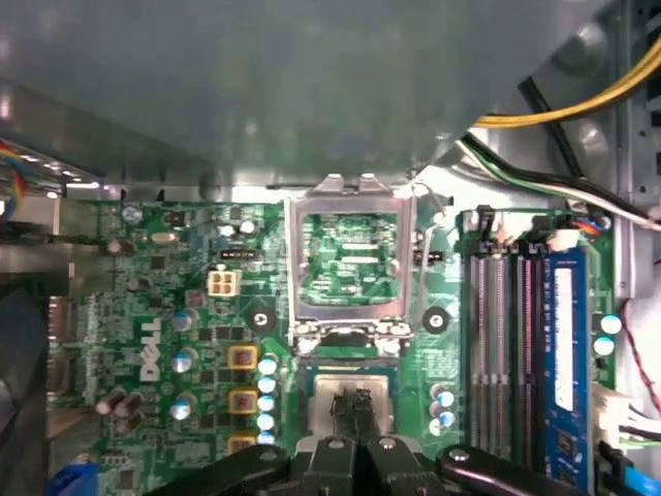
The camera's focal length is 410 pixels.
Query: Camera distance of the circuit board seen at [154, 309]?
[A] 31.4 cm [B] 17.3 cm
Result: [B]
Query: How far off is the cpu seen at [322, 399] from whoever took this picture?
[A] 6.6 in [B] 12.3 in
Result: [A]
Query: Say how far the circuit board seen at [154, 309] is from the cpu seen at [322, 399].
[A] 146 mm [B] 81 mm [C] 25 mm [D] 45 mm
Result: [B]
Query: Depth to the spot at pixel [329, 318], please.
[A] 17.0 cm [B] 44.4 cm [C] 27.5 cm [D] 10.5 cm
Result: [A]
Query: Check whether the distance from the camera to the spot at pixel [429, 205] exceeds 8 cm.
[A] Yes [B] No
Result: [A]
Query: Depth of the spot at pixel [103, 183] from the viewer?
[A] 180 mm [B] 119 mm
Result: [A]
